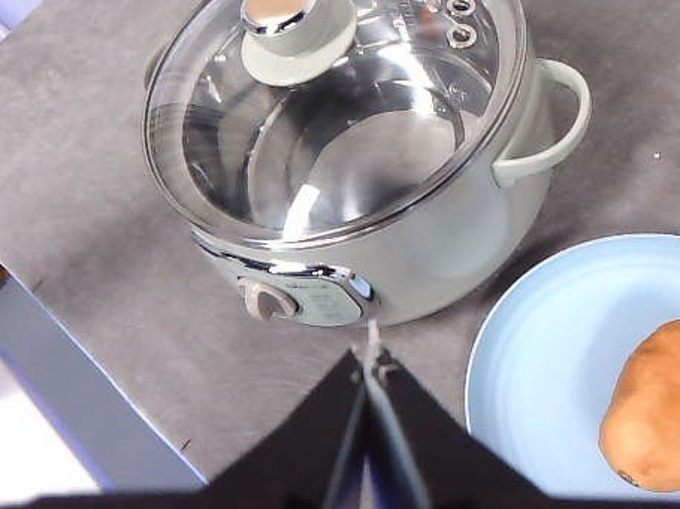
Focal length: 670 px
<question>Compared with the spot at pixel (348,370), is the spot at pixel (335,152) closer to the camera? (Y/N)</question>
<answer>N</answer>
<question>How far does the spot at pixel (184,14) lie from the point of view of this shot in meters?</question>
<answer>0.70</answer>
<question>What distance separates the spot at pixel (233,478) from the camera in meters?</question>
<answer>0.08</answer>
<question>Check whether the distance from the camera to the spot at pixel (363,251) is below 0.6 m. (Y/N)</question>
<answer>Y</answer>
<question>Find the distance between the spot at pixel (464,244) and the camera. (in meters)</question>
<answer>0.38</answer>
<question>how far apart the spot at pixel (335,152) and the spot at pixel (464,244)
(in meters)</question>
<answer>0.18</answer>
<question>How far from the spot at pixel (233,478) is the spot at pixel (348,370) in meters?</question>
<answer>0.04</answer>
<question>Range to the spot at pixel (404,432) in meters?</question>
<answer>0.09</answer>
